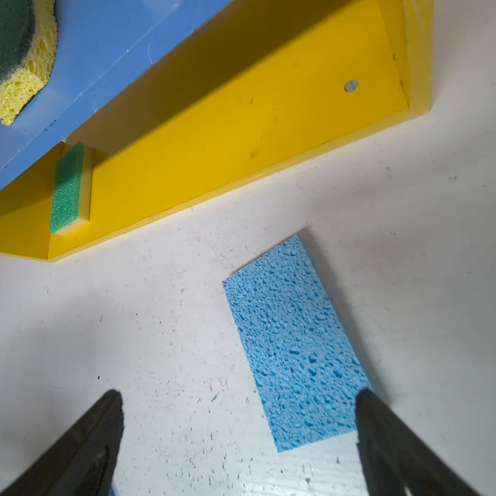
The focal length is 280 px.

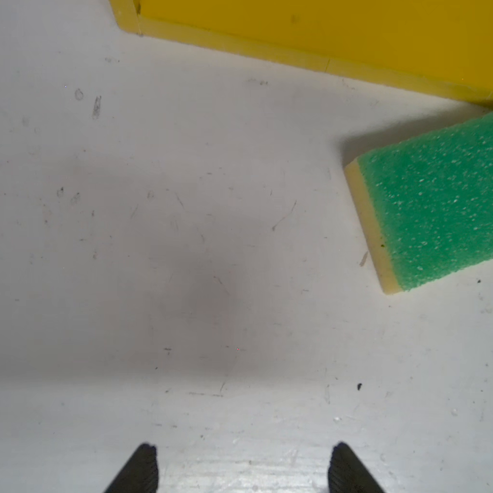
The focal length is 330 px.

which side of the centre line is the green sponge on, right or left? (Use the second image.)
Right
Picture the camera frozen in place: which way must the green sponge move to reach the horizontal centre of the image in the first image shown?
Right
